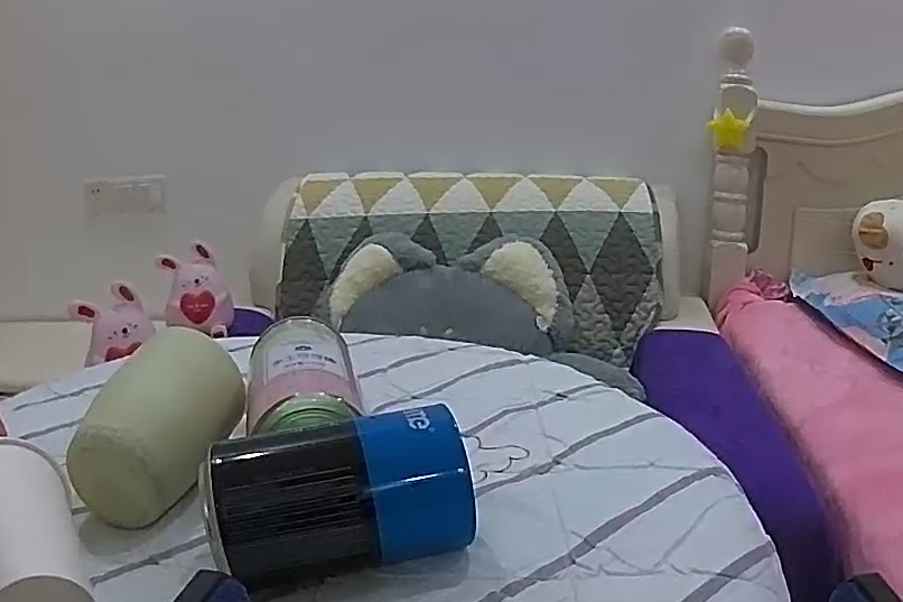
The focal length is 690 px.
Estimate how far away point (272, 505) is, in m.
0.253
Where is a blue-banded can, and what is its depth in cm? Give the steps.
Pixel: (346, 496)
Endpoints: (324, 424), (353, 569)
Span in pixels = sqrt((353 - 324)^2 + (569 - 424)^2) = 148 px
True span ≈ 6.1 cm
Distance = focal length * true span / span in pixels = 690 * 6.1 / 148 = 28.4 cm
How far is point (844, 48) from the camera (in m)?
1.128
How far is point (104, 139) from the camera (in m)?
1.265
